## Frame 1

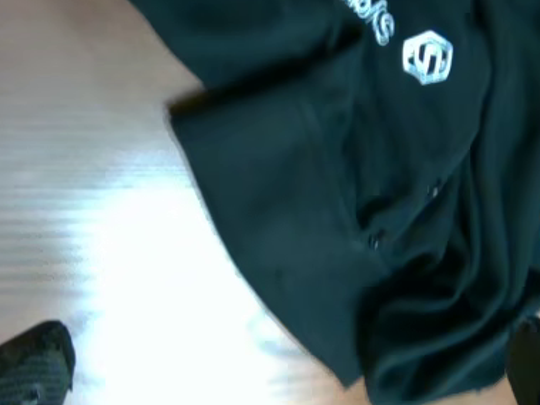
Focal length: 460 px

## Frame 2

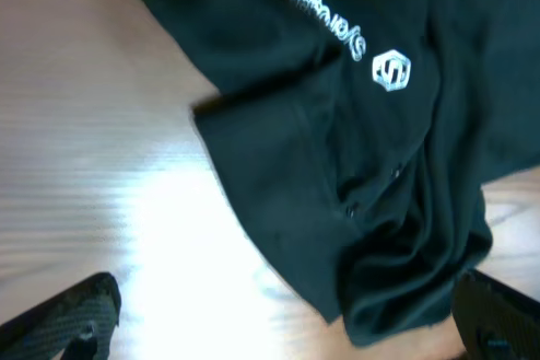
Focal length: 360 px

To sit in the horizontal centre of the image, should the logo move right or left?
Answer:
left
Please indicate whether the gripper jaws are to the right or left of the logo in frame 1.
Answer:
left
